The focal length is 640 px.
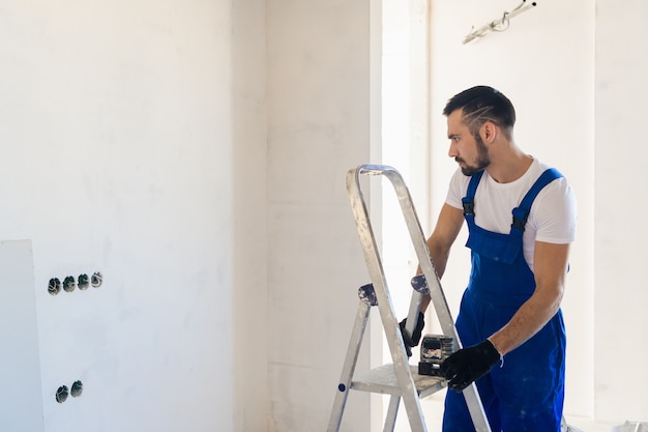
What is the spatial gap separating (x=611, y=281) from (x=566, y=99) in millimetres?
913

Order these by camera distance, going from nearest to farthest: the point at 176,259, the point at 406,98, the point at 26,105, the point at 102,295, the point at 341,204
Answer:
1. the point at 26,105
2. the point at 102,295
3. the point at 176,259
4. the point at 341,204
5. the point at 406,98

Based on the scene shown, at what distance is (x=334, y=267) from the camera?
9.55 feet

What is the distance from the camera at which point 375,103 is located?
2.85 meters

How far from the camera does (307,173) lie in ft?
9.68

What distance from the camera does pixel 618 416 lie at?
9.92 feet

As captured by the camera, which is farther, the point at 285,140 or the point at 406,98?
the point at 406,98

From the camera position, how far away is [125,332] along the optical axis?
2.14m

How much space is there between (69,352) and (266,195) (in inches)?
52.7

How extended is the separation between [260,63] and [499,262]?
62.6 inches

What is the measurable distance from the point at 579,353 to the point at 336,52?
1.89 metres

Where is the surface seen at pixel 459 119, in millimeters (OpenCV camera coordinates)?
(405, -288, 1914)

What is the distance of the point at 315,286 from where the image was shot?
2963 millimetres

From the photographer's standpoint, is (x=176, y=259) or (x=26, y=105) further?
(x=176, y=259)

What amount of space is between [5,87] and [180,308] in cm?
108

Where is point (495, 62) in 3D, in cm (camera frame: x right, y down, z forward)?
(90, -81, 337)

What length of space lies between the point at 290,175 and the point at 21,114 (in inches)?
56.6

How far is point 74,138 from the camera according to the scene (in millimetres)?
1893

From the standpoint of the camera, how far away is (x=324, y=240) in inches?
115

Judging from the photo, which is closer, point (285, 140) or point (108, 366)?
point (108, 366)

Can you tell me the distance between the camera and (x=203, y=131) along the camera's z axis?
257 cm

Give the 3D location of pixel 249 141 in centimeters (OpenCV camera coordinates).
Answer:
(-34, -34, 290)

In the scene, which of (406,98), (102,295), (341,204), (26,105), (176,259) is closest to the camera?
(26,105)
